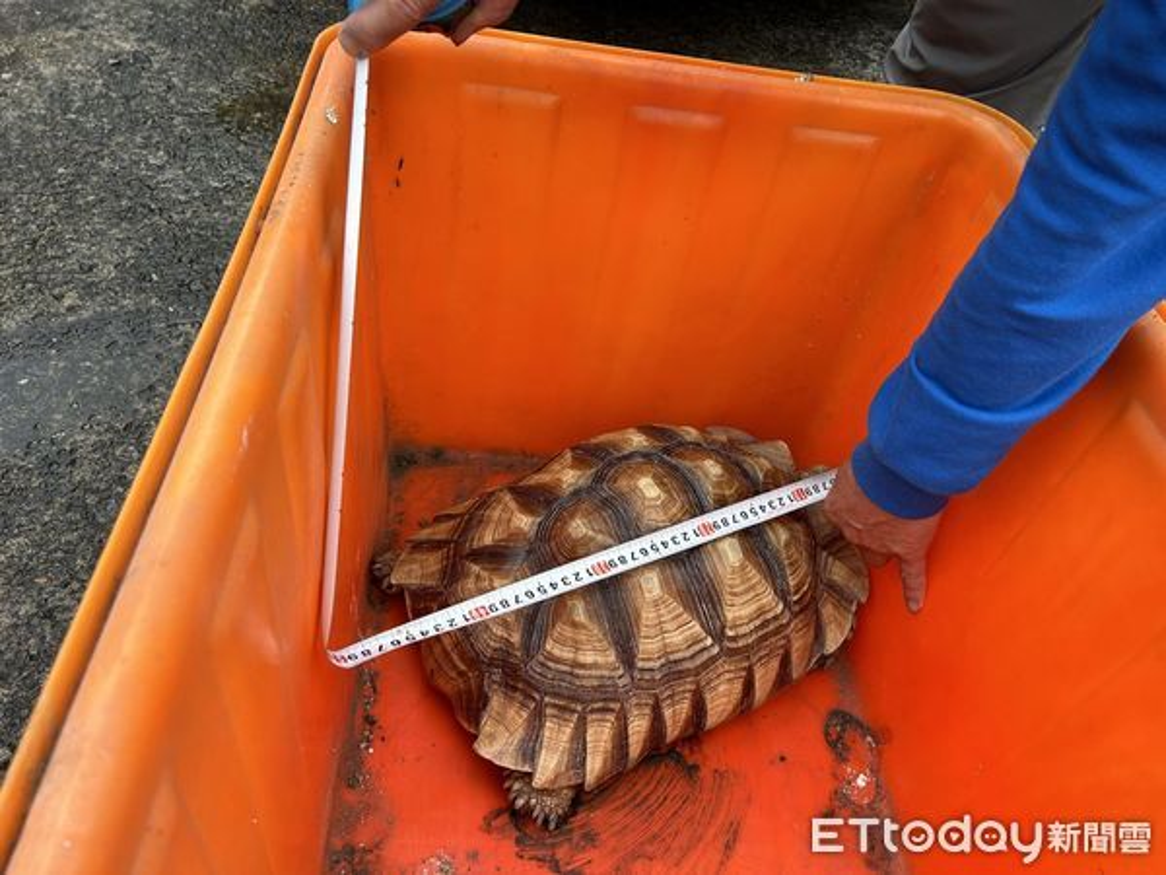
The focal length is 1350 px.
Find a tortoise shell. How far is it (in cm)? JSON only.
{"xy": [628, 621], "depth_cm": 114.1}
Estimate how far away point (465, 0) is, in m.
1.046
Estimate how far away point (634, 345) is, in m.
1.333
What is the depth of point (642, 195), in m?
1.219
